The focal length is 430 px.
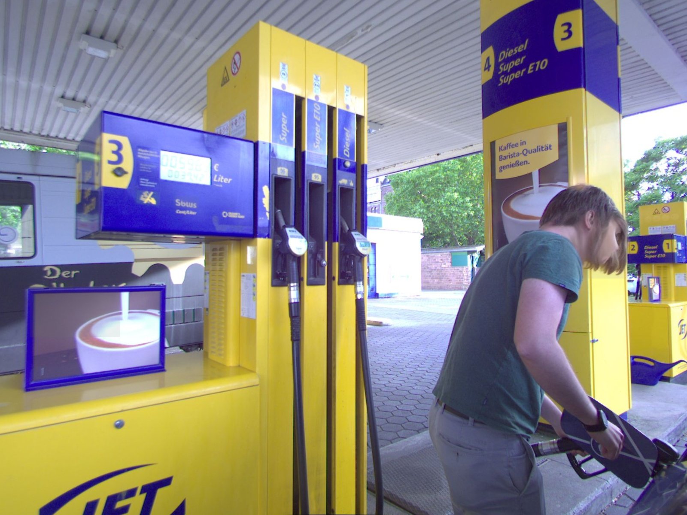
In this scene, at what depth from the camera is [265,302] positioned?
1997 cm

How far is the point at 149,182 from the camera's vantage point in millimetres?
1209

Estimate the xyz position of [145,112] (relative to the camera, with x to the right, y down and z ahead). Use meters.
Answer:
(-0.56, -0.40, 1.20)

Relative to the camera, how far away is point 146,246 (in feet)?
16.0

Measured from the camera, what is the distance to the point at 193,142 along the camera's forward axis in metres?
1.30

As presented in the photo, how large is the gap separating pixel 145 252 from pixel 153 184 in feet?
13.5

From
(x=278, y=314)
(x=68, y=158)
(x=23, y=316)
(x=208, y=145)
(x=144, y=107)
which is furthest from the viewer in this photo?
(x=278, y=314)

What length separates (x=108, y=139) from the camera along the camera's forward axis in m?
1.29

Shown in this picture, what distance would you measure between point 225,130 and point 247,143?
80 millimetres

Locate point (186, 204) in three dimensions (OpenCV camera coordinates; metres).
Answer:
(-0.56, -0.18, 1.52)

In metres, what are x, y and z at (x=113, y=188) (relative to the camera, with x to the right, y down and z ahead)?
(-0.71, -0.20, 1.30)

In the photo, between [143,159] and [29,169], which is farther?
[29,169]

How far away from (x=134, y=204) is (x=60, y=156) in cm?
431

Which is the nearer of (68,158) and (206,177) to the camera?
(206,177)

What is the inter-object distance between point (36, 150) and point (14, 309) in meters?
1.62

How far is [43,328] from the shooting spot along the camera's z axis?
4.37 metres

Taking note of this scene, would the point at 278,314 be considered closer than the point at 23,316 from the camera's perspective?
No

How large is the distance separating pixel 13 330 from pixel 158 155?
4022 mm

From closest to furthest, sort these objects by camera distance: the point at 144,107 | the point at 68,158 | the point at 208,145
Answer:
the point at 144,107, the point at 208,145, the point at 68,158

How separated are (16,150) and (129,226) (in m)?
4.27

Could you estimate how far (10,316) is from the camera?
4180 mm

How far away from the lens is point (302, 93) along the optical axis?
4.67 feet

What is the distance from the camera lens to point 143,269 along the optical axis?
483cm
